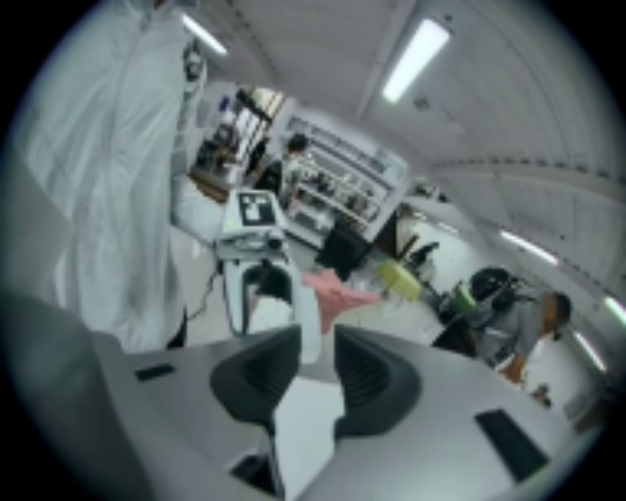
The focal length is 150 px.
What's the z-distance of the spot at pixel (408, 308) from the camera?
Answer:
3.24 m.
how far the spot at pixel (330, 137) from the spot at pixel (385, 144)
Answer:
6.46 m.
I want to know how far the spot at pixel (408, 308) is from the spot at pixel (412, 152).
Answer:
3.67 m.
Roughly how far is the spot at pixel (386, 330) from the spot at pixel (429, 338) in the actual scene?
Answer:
1.54 m.
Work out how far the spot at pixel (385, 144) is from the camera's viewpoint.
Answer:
2.62 m.
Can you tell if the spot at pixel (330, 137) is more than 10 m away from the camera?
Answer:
No.
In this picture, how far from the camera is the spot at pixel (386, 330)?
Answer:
2.22 m.
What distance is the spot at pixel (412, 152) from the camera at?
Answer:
2.56 m.
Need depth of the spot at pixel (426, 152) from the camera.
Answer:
2.31 m.
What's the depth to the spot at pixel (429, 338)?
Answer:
2.60 m.
